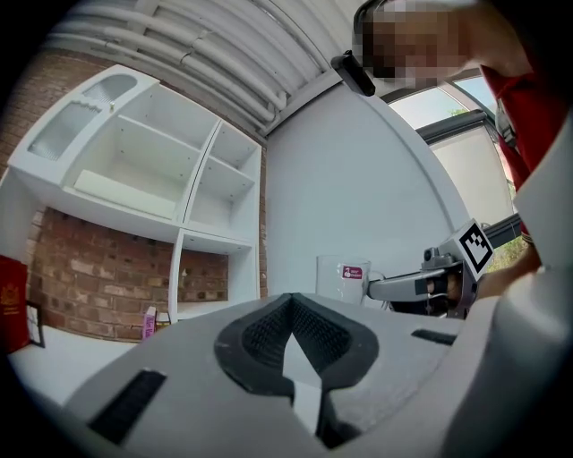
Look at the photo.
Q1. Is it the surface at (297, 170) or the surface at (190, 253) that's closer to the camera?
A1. Pretty sure it's the surface at (190, 253).

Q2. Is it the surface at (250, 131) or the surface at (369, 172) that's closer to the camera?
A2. Pretty sure it's the surface at (369, 172).

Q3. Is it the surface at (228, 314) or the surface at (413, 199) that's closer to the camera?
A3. Pretty sure it's the surface at (228, 314).

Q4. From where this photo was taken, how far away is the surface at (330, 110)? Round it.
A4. I'd say 0.95 m.

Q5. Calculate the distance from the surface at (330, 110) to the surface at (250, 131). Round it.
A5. ~0.87 m

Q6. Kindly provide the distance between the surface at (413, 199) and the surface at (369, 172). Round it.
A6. Around 0.27 m, point to point.

